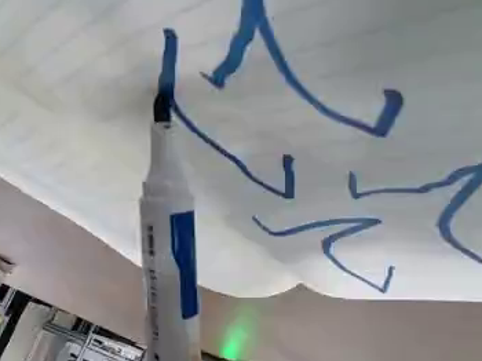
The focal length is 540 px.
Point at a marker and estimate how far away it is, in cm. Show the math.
Pixel: (167, 201)
Endpoints: (145, 289), (197, 286)
Apparent size = √((197 - 145)² + (289 - 286)²) = 52 px
True size ≈ 1.3 cm
Depth = focal length × true size / apparent size = 540 × 1.3 / 52 = 13.5 cm
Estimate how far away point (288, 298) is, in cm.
32.6
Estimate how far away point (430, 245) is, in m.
0.16
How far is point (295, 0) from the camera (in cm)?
9.0
